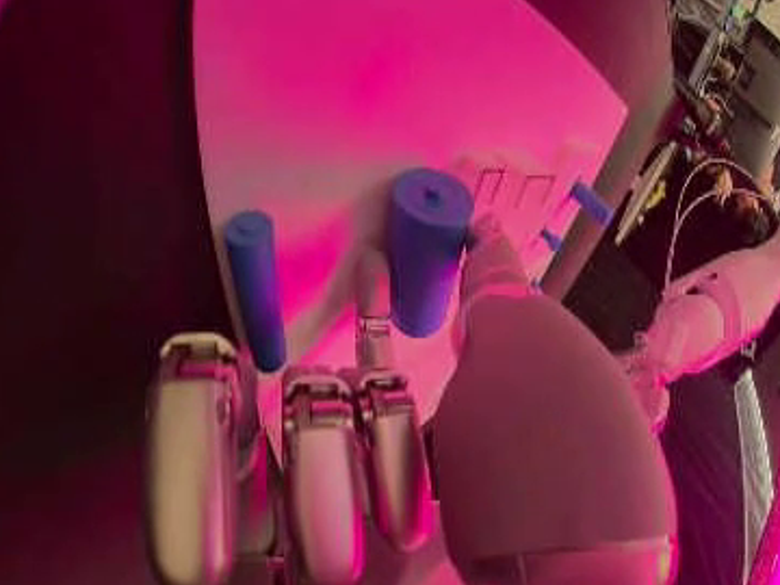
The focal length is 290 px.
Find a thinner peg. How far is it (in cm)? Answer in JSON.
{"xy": [254, 284], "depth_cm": 7.6}
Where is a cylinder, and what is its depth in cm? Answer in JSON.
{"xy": [427, 245], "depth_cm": 10.7}
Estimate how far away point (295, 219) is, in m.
0.09
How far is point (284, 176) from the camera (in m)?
0.08
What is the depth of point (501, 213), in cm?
15.9
